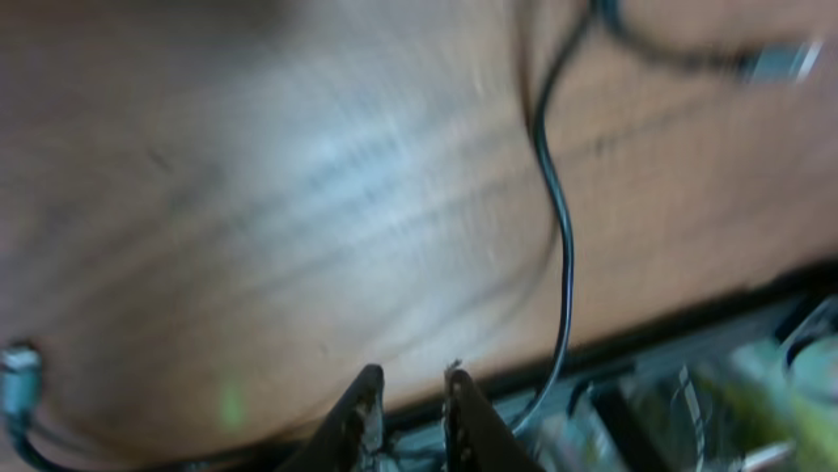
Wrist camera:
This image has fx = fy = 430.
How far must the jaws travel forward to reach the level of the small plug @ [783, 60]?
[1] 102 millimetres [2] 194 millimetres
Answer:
[1] 102 millimetres
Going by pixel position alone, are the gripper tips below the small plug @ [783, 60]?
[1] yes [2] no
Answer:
[1] yes
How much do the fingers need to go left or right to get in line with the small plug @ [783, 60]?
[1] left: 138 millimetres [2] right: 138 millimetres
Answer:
[2] right: 138 millimetres
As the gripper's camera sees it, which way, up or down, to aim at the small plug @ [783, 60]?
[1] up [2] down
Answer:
[1] up
